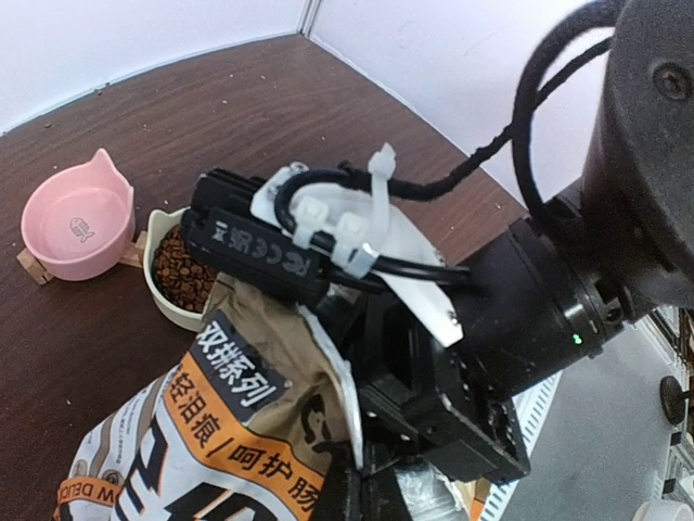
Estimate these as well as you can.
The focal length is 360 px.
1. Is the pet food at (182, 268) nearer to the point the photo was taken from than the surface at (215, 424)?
no
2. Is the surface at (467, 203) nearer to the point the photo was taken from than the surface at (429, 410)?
no
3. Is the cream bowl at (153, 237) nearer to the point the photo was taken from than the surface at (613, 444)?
yes
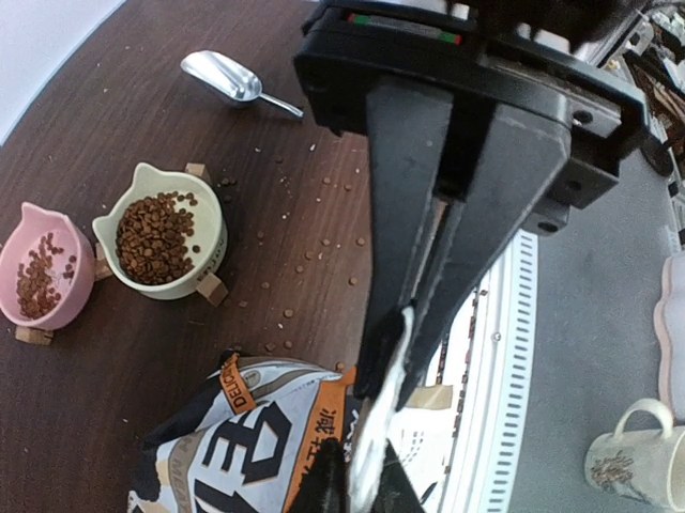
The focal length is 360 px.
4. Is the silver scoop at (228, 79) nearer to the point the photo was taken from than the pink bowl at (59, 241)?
no
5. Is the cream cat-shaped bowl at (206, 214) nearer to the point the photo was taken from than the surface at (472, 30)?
no
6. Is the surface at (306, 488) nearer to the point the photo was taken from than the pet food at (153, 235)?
yes
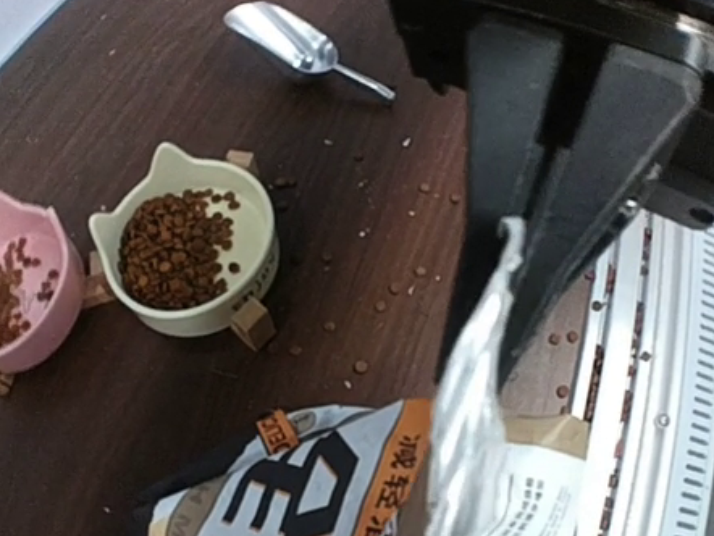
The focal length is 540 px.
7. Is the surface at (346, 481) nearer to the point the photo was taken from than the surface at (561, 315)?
yes
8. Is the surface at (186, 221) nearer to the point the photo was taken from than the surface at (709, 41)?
no
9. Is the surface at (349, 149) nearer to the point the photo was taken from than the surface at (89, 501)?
no
